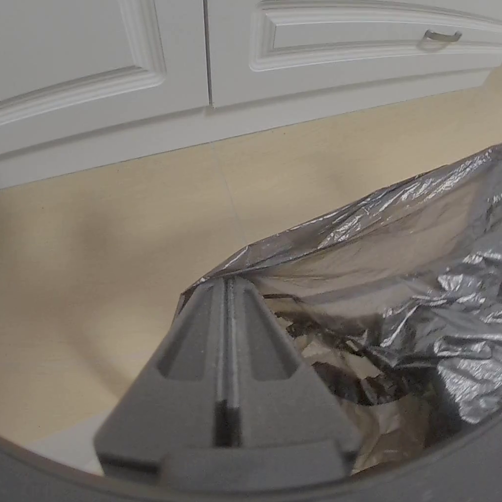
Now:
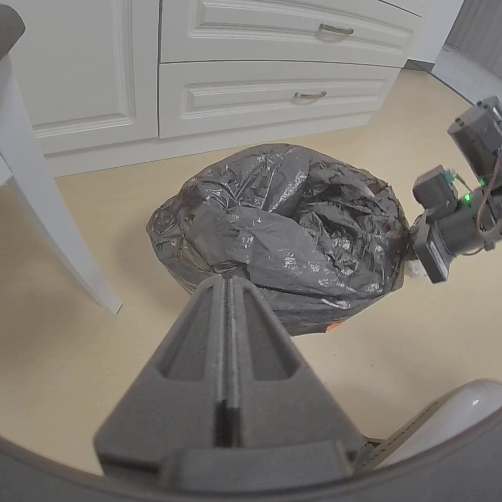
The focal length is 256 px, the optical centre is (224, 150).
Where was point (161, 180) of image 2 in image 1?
[218, 178]
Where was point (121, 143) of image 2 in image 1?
[146, 119]
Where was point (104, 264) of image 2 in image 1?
[126, 333]
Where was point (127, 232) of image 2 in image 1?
[163, 275]
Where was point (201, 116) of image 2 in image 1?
[286, 66]
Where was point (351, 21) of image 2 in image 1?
out of view
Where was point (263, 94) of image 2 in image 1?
[384, 30]
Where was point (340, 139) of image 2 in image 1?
[460, 105]
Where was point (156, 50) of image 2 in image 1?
out of view
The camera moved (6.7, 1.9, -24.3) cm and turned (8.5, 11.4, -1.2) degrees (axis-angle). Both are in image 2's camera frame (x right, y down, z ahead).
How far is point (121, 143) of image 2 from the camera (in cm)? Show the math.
Match in image 1: (146, 119)
Lens distortion: too large to triangulate
Estimated depth ≈ 53.7 cm
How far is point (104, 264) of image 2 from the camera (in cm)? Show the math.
Match in image 1: (126, 333)
Lens distortion: too large to triangulate
Estimated depth ≈ 41.5 cm
